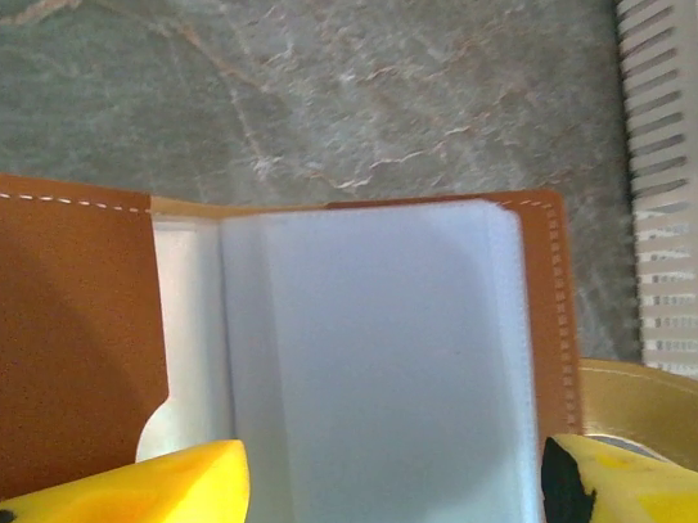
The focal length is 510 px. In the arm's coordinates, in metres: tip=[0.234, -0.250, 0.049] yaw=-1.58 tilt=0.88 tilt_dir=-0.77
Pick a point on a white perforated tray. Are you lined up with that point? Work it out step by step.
White perforated tray: at (675, 159)
Spot straight below the gripper: (340, 449)
Gap right in the picture ≈ 0.161 m
Gap up in the picture ≈ 0.097 m
Picture right, in the arm's axes = (cos(yaw), sin(yaw)) = (cos(-1.58), sin(-1.58)) = (-0.009, -1.000)
Picture up, in the arm's axes = (-sin(yaw), cos(yaw)) = (1.000, -0.009)
Move = gap right × picture right + gap up × picture up = 0.161 × (-0.009, -1.000) + 0.097 × (1.000, -0.009) = (0.096, -0.162) m
Goal = tip + move = (0.234, -0.250) + (0.096, -0.162) = (0.330, -0.412) m
Distance to move = √(0.096² + (-0.162)²) = 0.188 m
Lined up (within 0.02 m)? 0.188 ≥ 0.02, so no
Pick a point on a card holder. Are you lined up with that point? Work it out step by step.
Card holder: at (71, 314)
Spot straight below the gripper: (340, 449)
Gap right in the picture ≈ -0.050 m
Gap up in the picture ≈ 0.028 m
Picture right, in the arm's axes = (cos(yaw), sin(yaw)) = (cos(-1.58), sin(-1.58)) = (-0.009, -1.000)
Picture up, in the arm's axes = (-sin(yaw), cos(yaw)) = (1.000, -0.009)
Move = gap right × picture right + gap up × picture up = -0.050 × (-0.009, -1.000) + 0.028 × (1.000, -0.009) = (0.028, 0.050) m
Goal = tip + move = (0.234, -0.250) + (0.028, 0.050) = (0.262, -0.200) m
Distance to move = √(0.028² + 0.050²) = 0.057 m
Lined up (within 0.02 m)? 0.057 ≥ 0.02, so no
